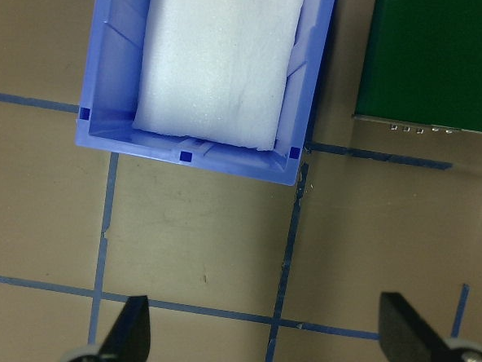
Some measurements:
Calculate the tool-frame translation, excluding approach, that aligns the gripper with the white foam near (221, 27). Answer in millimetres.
Go 26 millimetres left and 184 millimetres up.
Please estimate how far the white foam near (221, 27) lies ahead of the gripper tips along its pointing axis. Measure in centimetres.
Approximately 28.8 centimetres.
